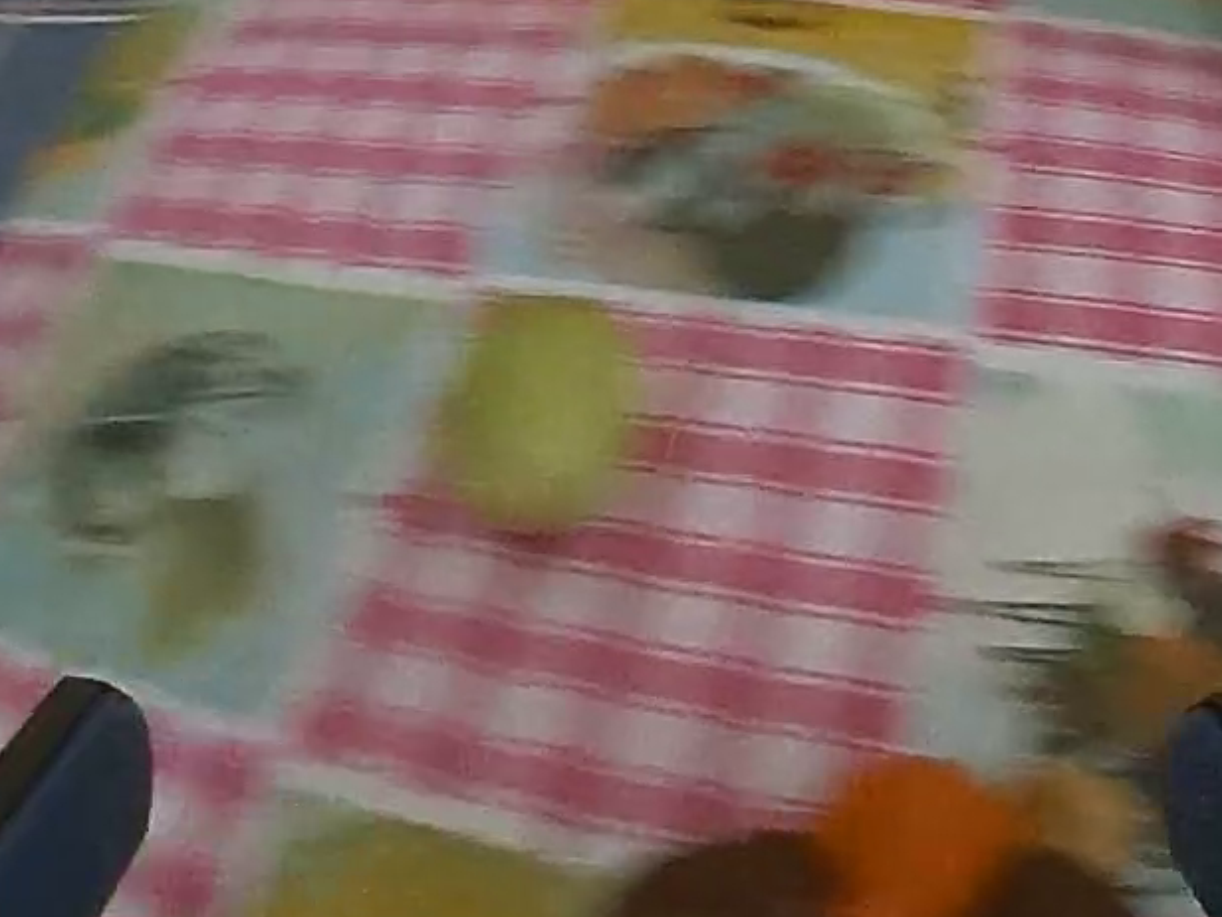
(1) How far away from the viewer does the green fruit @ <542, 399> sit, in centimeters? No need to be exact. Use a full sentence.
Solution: The green fruit @ <542, 399> appears at a camera distance of 24 centimeters.
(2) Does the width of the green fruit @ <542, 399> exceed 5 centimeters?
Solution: no
